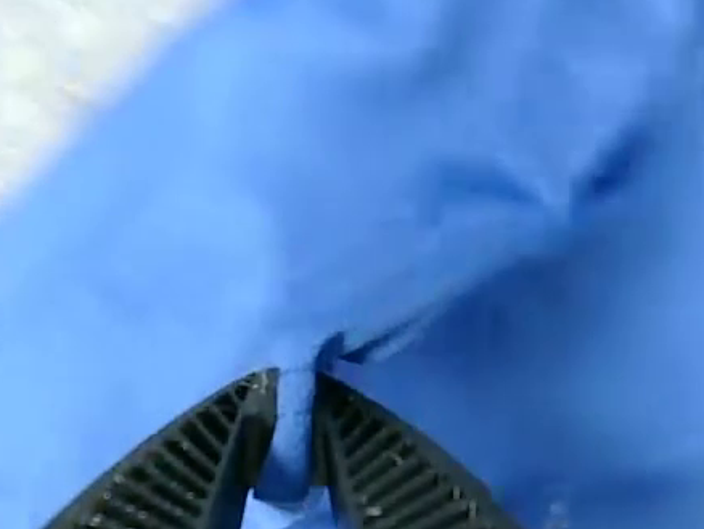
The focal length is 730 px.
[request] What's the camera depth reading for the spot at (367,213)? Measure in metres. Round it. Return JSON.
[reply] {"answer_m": 0.19}
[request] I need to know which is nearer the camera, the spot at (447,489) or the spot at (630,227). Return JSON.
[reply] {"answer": "spot at (447,489)"}
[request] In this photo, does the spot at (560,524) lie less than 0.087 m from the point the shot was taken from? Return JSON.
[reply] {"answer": false}
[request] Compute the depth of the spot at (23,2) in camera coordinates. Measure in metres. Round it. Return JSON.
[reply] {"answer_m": 0.22}
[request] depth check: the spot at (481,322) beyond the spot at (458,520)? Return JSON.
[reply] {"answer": true}
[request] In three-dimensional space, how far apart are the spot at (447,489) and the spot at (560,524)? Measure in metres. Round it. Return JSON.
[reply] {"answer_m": 0.10}
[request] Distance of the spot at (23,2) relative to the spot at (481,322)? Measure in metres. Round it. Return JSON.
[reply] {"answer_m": 0.16}
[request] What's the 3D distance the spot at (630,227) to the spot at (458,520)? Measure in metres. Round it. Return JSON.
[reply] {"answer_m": 0.12}
